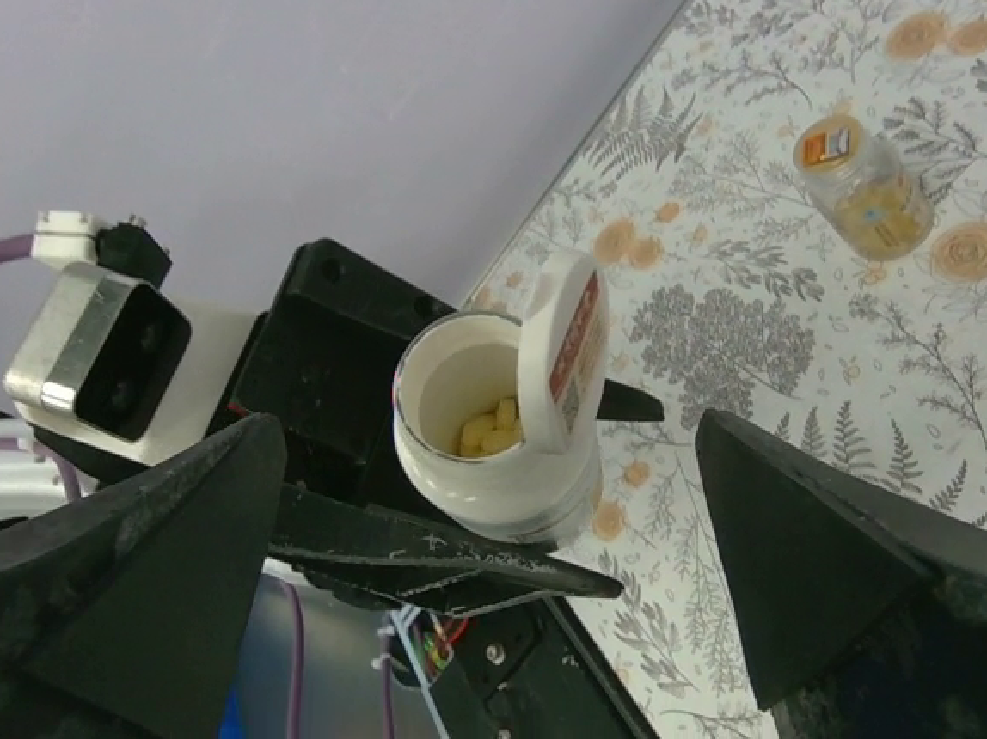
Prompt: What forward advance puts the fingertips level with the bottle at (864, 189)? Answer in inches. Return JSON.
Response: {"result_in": 9.7}

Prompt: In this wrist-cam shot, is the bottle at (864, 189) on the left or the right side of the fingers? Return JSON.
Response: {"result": "right"}

